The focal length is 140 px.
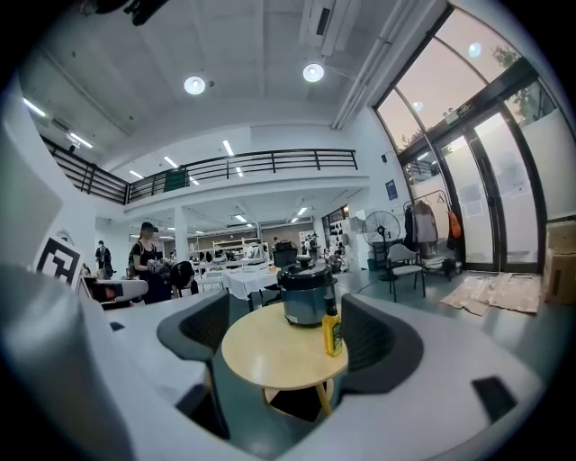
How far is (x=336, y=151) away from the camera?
12.352ft

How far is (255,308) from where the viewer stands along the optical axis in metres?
2.16

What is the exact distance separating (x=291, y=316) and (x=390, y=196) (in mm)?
3696

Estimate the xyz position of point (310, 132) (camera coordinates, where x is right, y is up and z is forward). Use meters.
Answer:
(0.794, 3.119, 3.888)

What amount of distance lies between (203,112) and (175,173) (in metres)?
2.20

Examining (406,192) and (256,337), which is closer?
(256,337)

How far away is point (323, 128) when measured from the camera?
3.98m

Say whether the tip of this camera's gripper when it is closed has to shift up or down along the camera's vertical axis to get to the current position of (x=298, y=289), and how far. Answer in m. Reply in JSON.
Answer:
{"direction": "down", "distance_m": 0.188}

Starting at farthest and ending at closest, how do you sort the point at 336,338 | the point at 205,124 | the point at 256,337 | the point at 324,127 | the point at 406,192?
1. the point at 324,127
2. the point at 205,124
3. the point at 406,192
4. the point at 256,337
5. the point at 336,338

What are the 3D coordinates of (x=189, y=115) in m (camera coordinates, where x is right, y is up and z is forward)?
(-3.206, 3.729, 3.148)

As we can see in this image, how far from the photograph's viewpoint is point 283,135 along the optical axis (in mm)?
3787

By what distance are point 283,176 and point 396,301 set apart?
10.925 feet

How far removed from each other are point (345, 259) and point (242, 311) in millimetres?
3932

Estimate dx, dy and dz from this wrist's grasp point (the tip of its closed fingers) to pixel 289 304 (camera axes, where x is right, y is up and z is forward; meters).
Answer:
(0.022, -0.270, 0.417)

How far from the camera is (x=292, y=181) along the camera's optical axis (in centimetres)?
330.7

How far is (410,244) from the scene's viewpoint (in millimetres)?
2205

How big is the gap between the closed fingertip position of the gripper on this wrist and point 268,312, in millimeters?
732

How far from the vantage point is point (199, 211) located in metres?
4.43

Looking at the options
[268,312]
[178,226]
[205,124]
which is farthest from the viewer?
[205,124]

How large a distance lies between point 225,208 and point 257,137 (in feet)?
8.65

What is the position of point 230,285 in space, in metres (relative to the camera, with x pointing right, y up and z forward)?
(-0.748, -0.793, 1.690)

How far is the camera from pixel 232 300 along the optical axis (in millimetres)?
2698

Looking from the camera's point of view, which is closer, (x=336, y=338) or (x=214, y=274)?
(x=336, y=338)

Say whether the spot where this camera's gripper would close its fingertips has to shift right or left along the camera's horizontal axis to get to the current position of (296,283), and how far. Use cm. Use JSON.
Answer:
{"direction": "right", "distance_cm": 4.8}

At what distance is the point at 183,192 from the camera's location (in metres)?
2.95

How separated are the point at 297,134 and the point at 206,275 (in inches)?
214.87

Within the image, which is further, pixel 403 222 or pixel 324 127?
pixel 324 127
